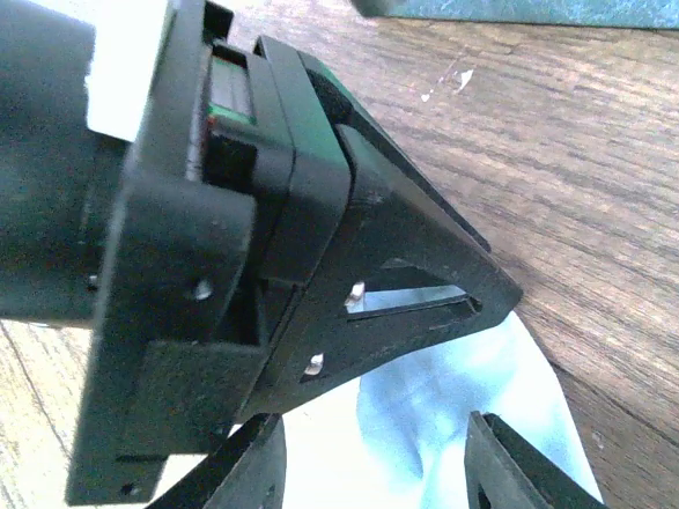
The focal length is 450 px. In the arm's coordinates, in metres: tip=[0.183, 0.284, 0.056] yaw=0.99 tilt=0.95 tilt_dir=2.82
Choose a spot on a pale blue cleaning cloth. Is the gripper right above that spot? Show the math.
Pale blue cleaning cloth: pixel (376, 477)
Going straight down, the gripper lands at: (426, 459)
Gap right in the picture: about -0.016 m
Gap up in the picture: about -0.005 m
Picture right, in the arm's axes = (cos(yaw), sin(yaw)) = (cos(0.99), sin(0.99)) = (0.549, 0.836)
Picture up, in the arm's axes = (-sin(yaw), cos(yaw)) = (-0.836, 0.549)
Move = gap right * picture right + gap up * picture up = -0.016 * (0.549, 0.836) + (-0.005) * (-0.836, 0.549) = (-0.005, -0.016) m
Goal = tip + move = (0.183, 0.284) + (-0.005, -0.016) = (0.178, 0.268) m
Length of the move = sqrt((-0.005)^2 + (-0.016)^2) = 0.017 m
Lined up (within 0.02 m)? 0.017 < 0.02, so yes
